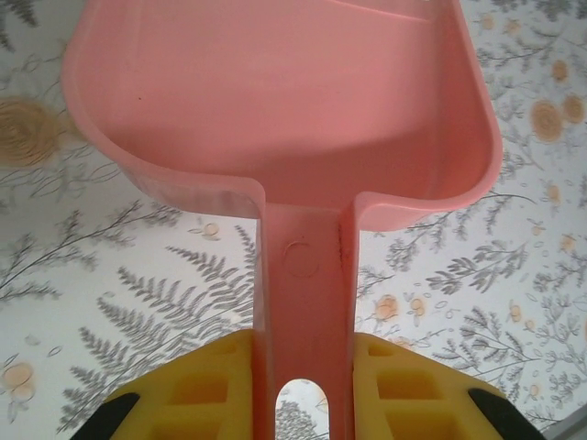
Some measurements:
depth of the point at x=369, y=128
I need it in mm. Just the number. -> 136
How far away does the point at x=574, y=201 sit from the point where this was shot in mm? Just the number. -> 331
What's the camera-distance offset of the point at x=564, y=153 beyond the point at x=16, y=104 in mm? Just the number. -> 138
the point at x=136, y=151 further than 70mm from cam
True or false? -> True
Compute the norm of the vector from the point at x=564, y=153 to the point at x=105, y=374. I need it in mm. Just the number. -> 410
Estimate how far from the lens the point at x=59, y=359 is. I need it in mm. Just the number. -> 192
